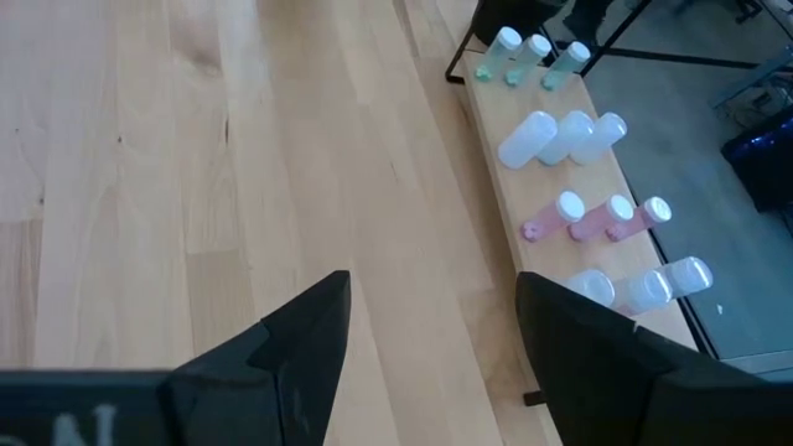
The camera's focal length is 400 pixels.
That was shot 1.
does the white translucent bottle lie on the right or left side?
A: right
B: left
A: right
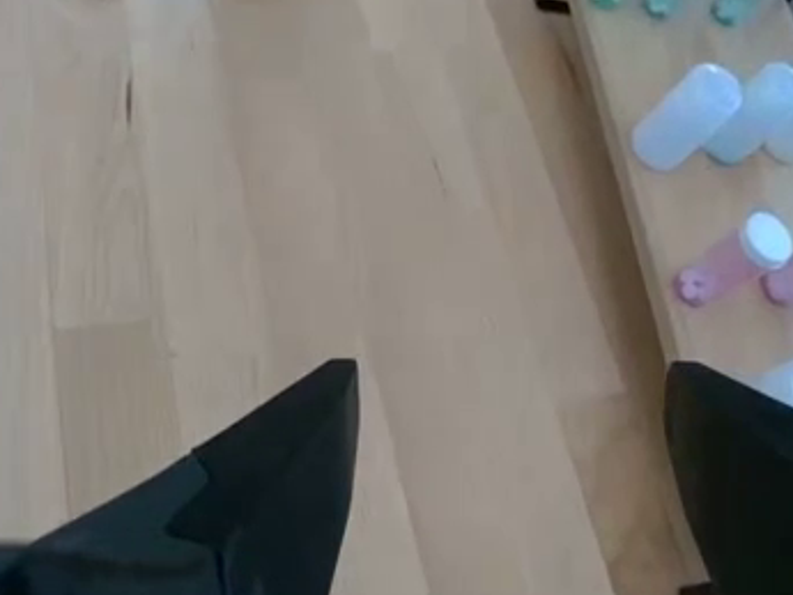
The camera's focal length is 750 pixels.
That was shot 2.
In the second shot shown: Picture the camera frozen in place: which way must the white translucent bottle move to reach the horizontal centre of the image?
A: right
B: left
B: left
